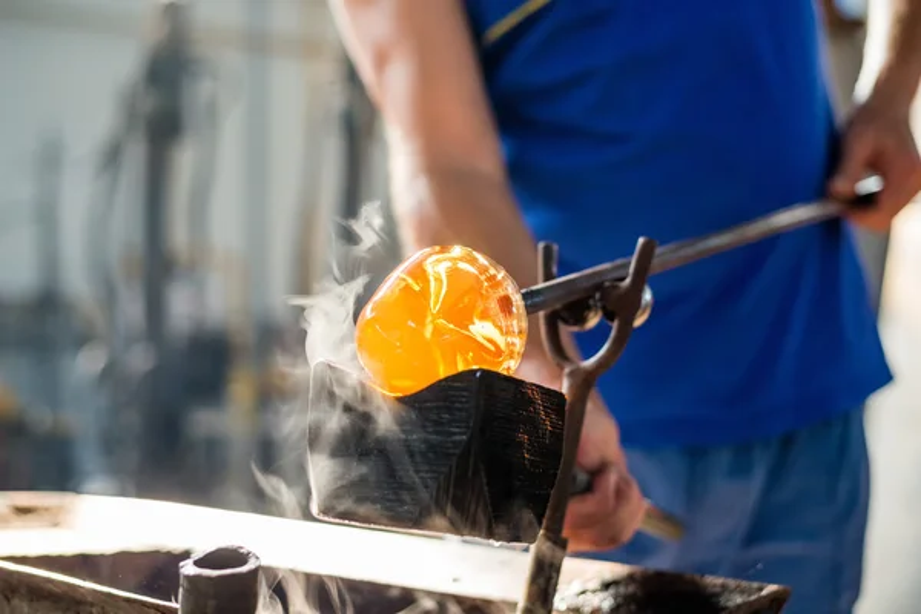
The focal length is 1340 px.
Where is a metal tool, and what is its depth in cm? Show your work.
Position in the image: (685, 252)
Endpoints: (525, 301), (875, 194)
Size in the image = sqrt((875 - 525)^2 + (301 - 194)^2) = 366 px
Actual size ≈ 36.8 cm
Distance from the camera = focal length * actual size / size in the image = 1340 * 36.8 / 366 = 134.7 cm
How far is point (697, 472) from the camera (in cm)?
167.8
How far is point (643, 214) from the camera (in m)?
1.64
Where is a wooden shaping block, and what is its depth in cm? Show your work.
Position in the image: (436, 455)
Endpoints: (307, 442), (559, 461)
Size in the image = sqrt((559 - 307)^2 + (461 - 442)^2) = 253 px
Actual size ≈ 17.6 cm
Distance from the camera = focal length * actual size / size in the image = 1340 * 17.6 / 253 = 93.2 cm
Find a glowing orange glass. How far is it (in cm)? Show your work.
Position in the image: (441, 321)
Endpoints: (358, 350), (519, 292)
Size in the image = sqrt((519 - 358)^2 + (350 - 292)^2) = 171 px
Actual size ≈ 12.1 cm
Distance from the camera = focal length * actual size / size in the image = 1340 * 12.1 / 171 = 94.8 cm
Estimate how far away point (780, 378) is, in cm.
166.6
